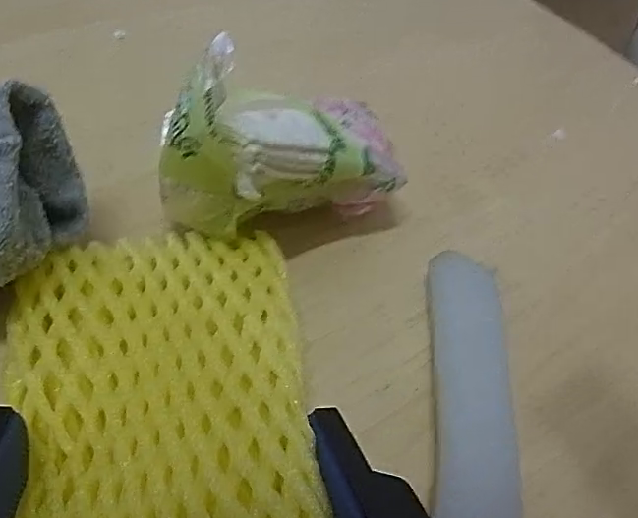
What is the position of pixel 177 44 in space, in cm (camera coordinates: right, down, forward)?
(-6.1, -9.9, 26.0)

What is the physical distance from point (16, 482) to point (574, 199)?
22.4cm

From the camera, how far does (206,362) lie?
0.128 metres

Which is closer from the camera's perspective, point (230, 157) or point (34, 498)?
point (34, 498)

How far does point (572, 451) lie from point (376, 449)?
0.058 metres

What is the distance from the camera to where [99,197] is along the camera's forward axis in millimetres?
179

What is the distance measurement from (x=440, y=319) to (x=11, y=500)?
0.115 m

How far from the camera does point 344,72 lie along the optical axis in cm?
26.9

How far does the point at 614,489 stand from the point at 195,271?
128 mm

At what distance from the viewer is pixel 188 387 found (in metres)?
0.123

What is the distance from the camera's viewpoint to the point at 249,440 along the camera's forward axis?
11.4 cm

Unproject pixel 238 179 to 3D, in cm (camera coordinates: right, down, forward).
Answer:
(-1.8, -1.8, 13.9)

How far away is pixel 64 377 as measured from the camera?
0.118 m

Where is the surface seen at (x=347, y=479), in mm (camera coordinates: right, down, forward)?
(6, 36, 97)

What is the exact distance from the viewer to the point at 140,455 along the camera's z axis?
0.109 metres

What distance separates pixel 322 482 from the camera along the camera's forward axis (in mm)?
107

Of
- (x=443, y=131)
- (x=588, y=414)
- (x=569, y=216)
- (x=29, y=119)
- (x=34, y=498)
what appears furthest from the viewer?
(x=443, y=131)

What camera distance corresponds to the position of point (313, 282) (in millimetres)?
171

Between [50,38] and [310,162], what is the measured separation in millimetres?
173

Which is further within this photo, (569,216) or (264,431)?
(569,216)

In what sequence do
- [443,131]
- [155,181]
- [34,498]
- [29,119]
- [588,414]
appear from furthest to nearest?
[443,131] > [155,181] > [588,414] > [29,119] > [34,498]

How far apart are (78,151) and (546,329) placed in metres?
0.164

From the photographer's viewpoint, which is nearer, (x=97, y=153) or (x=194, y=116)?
(x=194, y=116)
